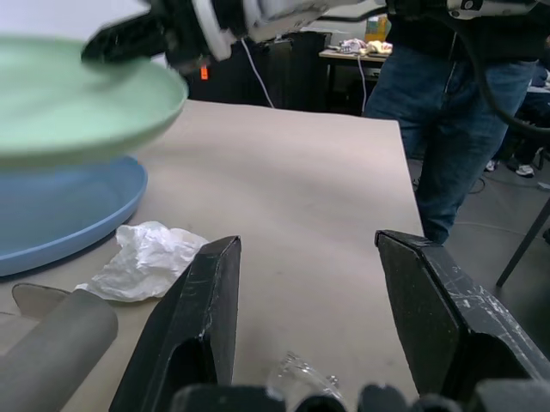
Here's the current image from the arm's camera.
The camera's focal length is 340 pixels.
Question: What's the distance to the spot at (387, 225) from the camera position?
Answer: 28.4 cm.

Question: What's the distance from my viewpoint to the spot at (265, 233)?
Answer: 26.6 cm.

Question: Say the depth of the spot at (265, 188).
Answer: 33.3 cm.

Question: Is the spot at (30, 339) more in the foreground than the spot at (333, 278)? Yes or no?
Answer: Yes.

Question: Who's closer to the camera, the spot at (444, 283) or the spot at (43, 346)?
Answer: The spot at (444, 283).

